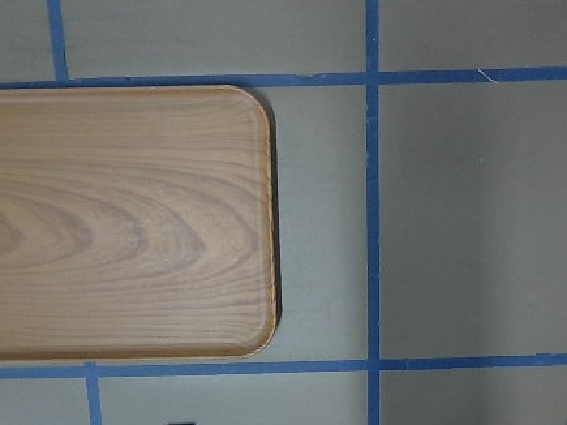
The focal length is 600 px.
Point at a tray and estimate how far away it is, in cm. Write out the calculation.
Location: (94, 224)
Edge pixels: (90, 89), (95, 359)
Size in the image = √((95 − 90)² + (359 − 89)²) = 270 px
Actual size ≈ 22.6 cm
Depth = focal length × actual size ÷ size in the image = 600 × 22.6 ÷ 270 = 50.2 cm
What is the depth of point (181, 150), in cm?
48.2
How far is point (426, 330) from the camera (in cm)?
51.4
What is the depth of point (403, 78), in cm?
47.4
